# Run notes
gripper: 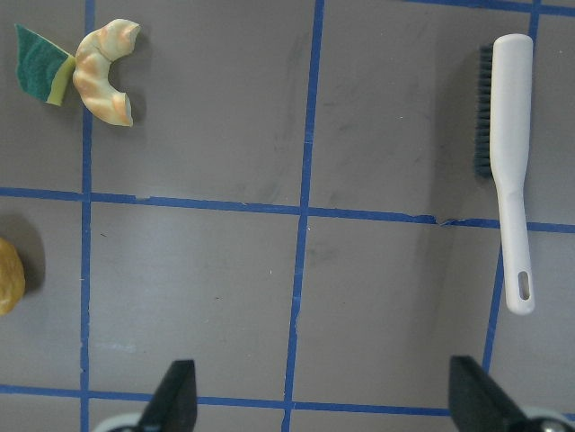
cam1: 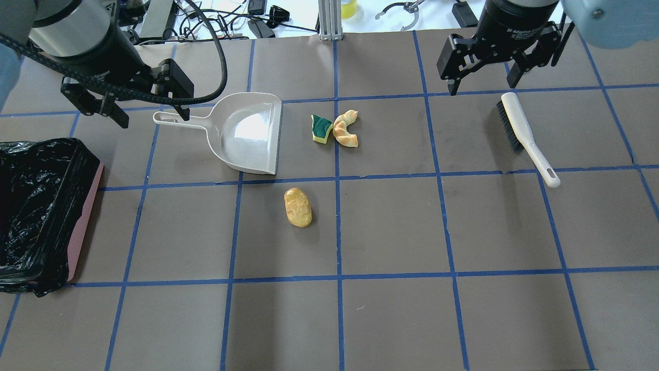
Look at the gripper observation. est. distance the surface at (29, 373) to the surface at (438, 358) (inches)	19.3
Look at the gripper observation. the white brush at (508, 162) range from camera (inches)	16.3
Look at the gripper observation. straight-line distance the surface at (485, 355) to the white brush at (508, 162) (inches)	9.4
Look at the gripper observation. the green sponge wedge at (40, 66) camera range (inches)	16.5
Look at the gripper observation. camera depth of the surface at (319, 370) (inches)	19.7
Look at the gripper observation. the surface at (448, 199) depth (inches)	18.7
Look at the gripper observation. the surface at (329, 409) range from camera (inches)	20.0
